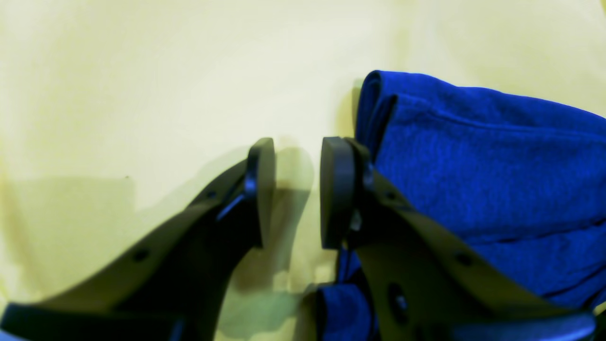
i need the depth for point (282, 117)
(Unit: mm) Leave out the unit. Answer: 124
Range to point (329, 86), in mm? Leave out the unit. Answer: 129
Find the shirt. Give the pixel, then the depth in mm. Answer: (473, 165), 146 millimeters
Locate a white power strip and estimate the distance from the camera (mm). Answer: can't see any white power strip
